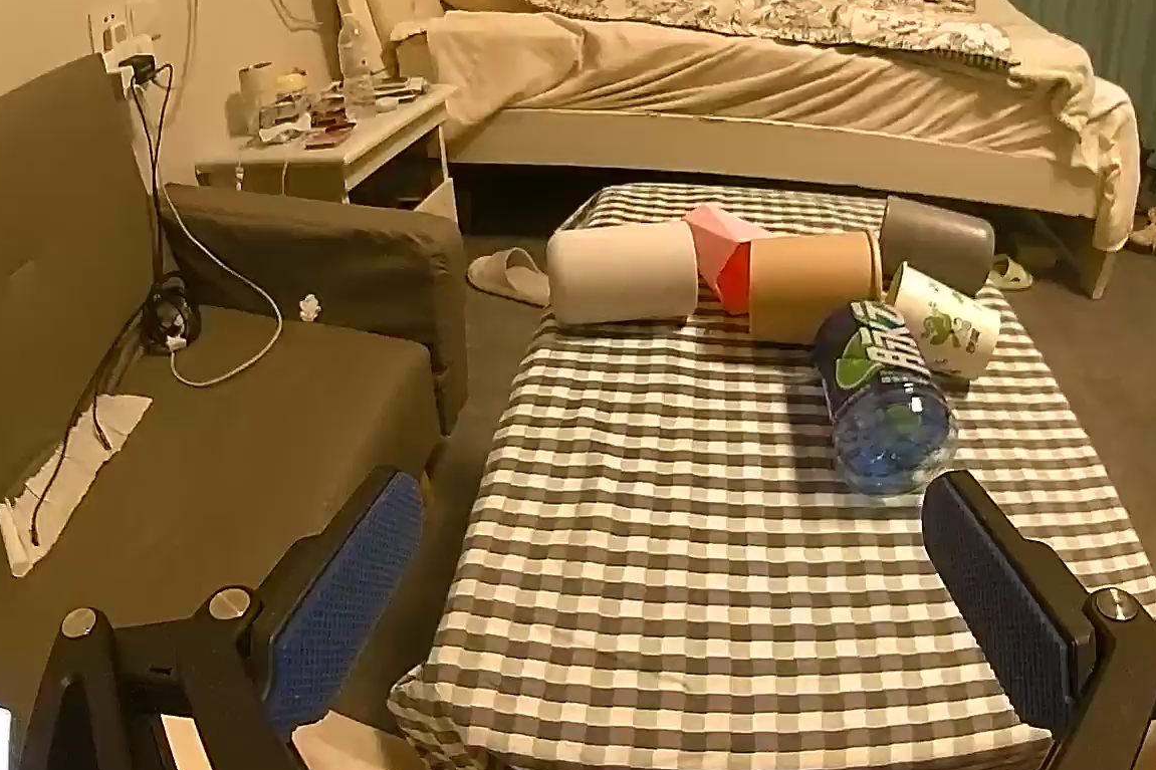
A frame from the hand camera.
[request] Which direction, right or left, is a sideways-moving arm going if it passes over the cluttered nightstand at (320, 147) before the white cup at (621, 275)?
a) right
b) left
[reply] a
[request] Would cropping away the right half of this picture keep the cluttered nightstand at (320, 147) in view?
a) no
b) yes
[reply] b
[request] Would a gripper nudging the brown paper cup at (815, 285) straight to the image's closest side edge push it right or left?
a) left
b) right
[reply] b
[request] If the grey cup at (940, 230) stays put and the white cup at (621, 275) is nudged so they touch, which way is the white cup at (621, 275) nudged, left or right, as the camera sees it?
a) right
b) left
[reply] a
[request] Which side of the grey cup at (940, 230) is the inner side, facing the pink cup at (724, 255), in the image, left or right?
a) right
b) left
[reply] b
